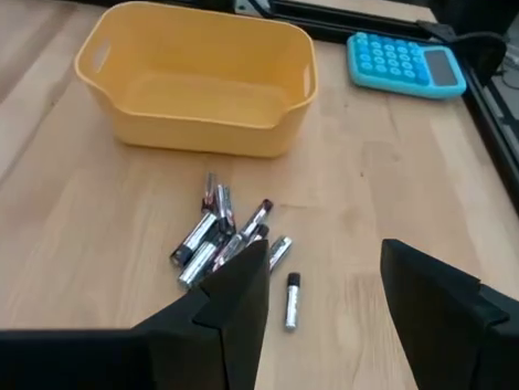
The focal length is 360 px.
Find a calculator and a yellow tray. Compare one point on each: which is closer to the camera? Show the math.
Calculator: pixel (398, 65), depth ≈ 47.3 cm
Yellow tray: pixel (197, 75), depth ≈ 41.9 cm
Comparison: 41.9 < 47.3
Closer to the camera: yellow tray
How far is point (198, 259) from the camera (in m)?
0.273
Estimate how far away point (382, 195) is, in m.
0.358
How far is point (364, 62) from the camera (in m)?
0.462
